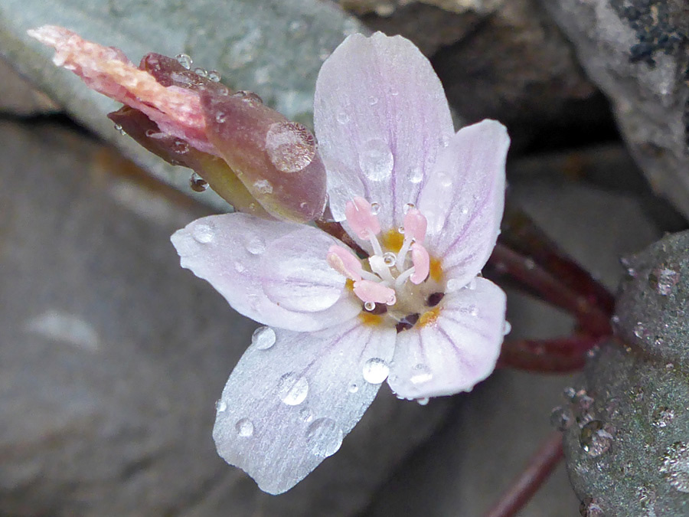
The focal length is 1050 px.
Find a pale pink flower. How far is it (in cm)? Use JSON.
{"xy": [348, 293], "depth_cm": 3.4}
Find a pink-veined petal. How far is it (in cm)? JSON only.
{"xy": [380, 122], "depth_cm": 3.2}
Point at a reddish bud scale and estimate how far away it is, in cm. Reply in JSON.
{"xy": [267, 154], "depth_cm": 3.1}
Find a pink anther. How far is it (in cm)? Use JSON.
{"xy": [361, 218], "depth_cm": 3.3}
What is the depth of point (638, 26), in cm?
3.8
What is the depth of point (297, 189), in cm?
3.1
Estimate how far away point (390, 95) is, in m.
0.032
